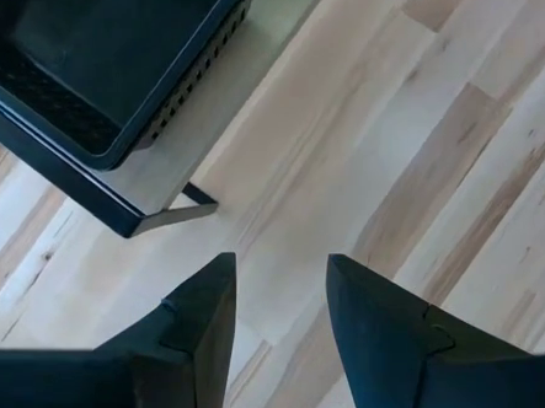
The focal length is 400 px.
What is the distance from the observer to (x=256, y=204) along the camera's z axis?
0.339 m

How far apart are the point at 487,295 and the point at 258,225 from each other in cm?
19.6

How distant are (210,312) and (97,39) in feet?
0.575

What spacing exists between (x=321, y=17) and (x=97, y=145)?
10.62 inches

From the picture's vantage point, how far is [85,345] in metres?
0.335

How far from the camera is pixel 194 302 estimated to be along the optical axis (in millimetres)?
74

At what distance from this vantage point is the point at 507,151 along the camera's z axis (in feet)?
1.110

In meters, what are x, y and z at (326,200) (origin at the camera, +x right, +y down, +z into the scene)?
(0.045, -0.003, 0.339)

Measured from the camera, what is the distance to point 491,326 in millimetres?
332

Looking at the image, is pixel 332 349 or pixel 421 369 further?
pixel 332 349

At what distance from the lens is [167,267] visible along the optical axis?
33.7cm

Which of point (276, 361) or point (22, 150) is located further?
point (276, 361)

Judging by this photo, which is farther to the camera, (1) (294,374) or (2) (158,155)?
(1) (294,374)

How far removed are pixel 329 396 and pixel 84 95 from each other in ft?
0.955

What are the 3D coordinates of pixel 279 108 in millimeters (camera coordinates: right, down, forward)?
(6, -82, 343)

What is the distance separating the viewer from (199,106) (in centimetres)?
19.4

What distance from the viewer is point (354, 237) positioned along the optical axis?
1.105 feet

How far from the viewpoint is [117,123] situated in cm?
18.2

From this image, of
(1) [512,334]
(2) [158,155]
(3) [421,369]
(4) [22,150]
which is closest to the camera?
(3) [421,369]

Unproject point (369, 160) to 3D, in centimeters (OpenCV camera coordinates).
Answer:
(8.1, -3.7, 34.0)

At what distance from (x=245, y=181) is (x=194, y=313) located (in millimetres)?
274

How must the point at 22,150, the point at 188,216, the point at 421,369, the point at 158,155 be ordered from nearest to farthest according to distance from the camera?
1. the point at 421,369
2. the point at 22,150
3. the point at 158,155
4. the point at 188,216

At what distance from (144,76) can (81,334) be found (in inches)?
9.84
